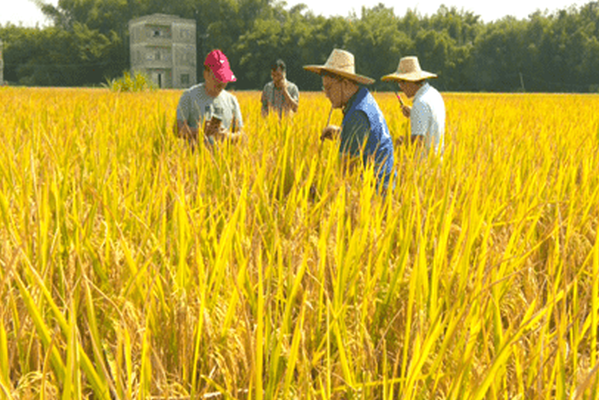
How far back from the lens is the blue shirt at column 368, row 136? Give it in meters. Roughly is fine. 3.02 m
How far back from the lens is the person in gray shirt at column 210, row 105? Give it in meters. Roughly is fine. 4.22 m
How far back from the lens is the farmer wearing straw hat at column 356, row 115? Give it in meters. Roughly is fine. 3.17 m
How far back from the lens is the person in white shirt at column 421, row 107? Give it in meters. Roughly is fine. 3.82 m
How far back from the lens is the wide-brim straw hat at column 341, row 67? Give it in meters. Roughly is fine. 3.35 m
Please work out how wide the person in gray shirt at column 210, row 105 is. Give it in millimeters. 454 mm
